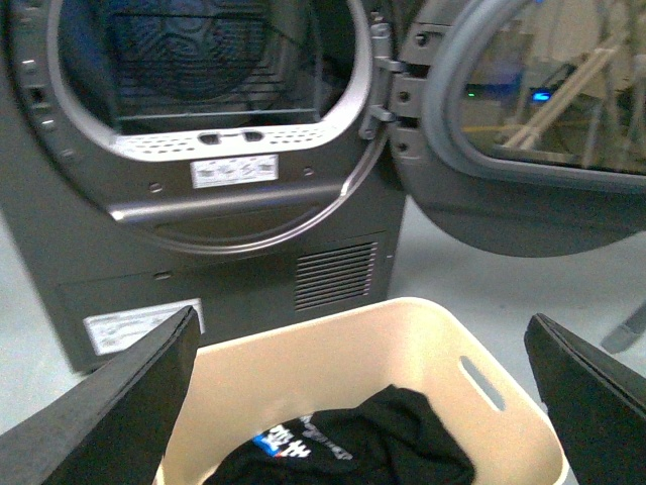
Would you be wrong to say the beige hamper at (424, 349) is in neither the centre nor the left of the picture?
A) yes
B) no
B) no
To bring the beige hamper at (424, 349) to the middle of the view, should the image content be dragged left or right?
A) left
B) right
A) left
